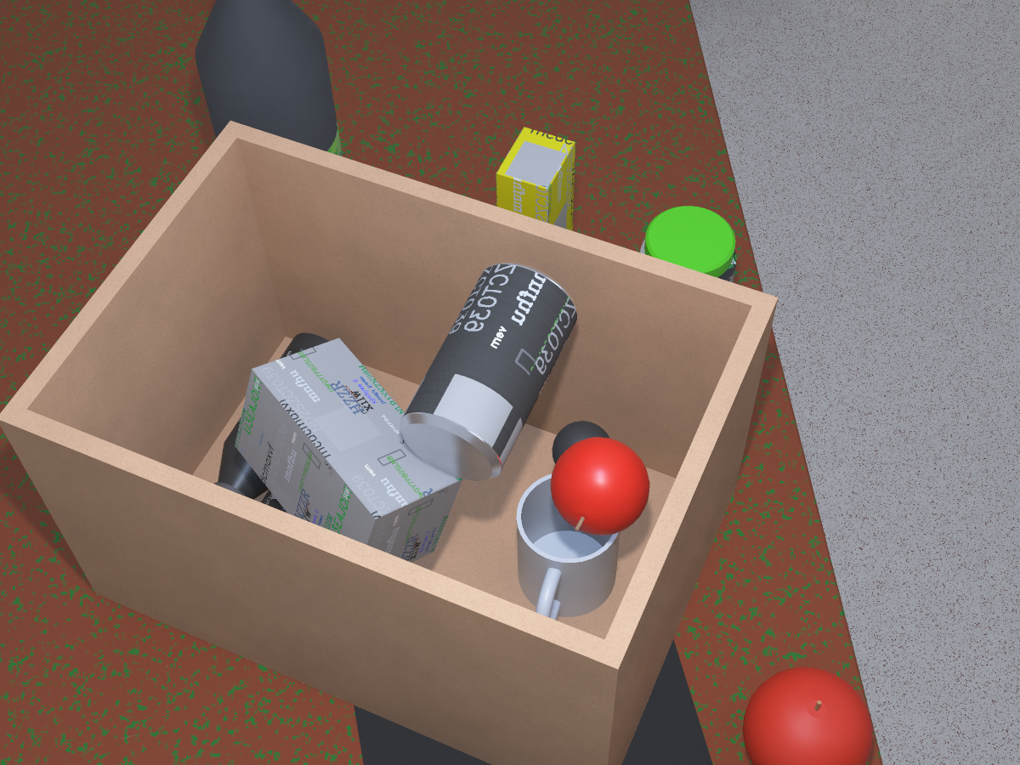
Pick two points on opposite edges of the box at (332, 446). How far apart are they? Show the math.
Actual size ≈ 15.7 cm
Opposite edges: (261, 365), (425, 554)
Size in the image = √((425 - 261)² + (554 - 365)²) = 250 px
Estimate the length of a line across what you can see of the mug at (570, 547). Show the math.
Actual size ≈ 6.5 cm
Opposite edges: (518, 547), (618, 547)
Size in the image = 618 - 518 = 100 px
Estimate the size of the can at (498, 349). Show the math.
Actual size ≈ 13.3 cm
Opposite edges: (438, 469), (539, 270)
Size in the image = √((539 - 438)² + (469 - 270)²) = 223 px
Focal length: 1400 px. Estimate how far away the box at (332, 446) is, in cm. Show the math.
Distance = focal length × actual size / size in the image = 1400 × 15.7 / 250 = 87.9 cm
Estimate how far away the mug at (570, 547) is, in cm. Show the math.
Distance = focal length × actual size / size in the image = 1400 × 6.5 / 100 = 91.0 cm
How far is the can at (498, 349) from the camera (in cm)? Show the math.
Distance = focal length × actual size / size in the image = 1400 × 13.3 / 223 = 83.5 cm
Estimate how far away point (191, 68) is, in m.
1.286
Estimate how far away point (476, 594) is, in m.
0.728
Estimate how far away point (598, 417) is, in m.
1.001
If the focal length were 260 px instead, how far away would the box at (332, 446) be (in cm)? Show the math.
Distance = focal length × actual size / size in the image = 260 × 15.7 / 250 = 16.3 cm
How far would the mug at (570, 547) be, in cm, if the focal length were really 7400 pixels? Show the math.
Distance = focal length × actual size / size in the image = 7400 × 6.5 / 100 = 481.0 cm
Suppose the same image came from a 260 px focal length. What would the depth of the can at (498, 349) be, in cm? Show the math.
Distance = focal length × actual size / size in the image = 260 × 13.3 / 223 = 15.5 cm
